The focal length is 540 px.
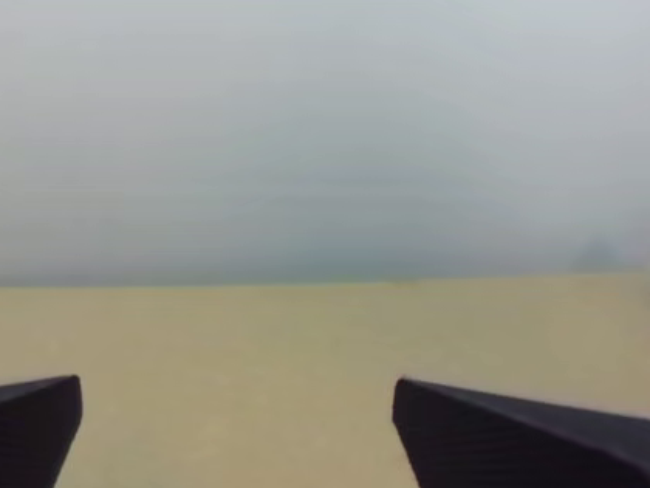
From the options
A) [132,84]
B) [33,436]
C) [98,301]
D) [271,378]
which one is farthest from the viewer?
[132,84]

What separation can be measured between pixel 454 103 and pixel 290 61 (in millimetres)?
229

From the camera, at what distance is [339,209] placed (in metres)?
0.651

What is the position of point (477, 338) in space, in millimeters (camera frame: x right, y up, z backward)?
(141, -84, -471)

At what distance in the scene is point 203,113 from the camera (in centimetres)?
54.9

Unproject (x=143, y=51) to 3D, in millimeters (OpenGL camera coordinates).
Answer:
(-182, 201, -504)

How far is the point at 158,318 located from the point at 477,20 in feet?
1.772

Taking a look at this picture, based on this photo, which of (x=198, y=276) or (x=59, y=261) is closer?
(x=59, y=261)

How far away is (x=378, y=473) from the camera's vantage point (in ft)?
0.919

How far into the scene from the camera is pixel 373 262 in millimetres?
695

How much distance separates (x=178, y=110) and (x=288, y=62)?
13.3cm

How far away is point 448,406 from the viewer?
0.089 metres

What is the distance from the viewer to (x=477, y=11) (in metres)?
0.638

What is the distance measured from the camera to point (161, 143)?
542mm

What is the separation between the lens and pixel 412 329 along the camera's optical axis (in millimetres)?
470

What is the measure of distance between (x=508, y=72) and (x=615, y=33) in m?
0.270

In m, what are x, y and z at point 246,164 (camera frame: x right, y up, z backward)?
(-0.086, 0.088, -0.587)

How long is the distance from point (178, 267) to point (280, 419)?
1.047 feet

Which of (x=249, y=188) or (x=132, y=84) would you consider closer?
(x=132, y=84)

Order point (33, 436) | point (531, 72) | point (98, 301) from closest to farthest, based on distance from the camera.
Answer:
point (33, 436) < point (98, 301) < point (531, 72)

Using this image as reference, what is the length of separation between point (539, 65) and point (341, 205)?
1.209 ft

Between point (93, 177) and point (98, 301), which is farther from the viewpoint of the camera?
point (93, 177)

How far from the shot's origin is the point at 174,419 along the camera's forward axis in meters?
0.299
